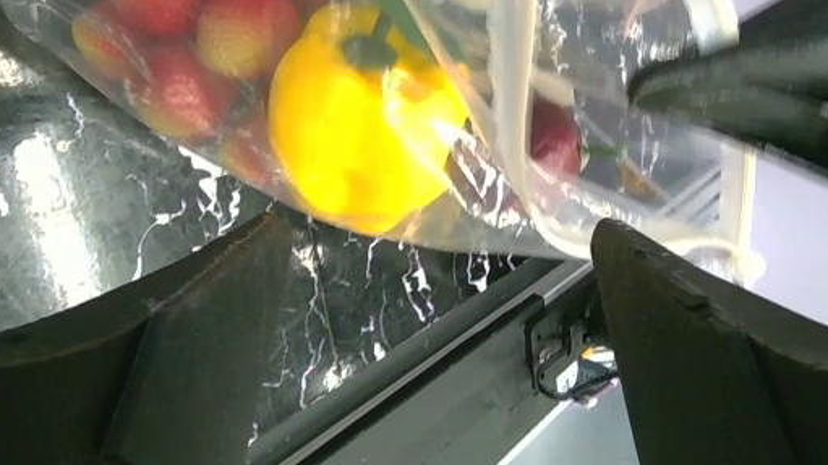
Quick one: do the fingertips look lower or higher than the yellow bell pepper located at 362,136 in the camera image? lower
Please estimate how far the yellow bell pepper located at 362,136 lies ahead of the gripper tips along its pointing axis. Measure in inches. 2.7 in
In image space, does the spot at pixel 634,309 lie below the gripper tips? yes
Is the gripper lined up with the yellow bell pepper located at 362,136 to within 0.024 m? no
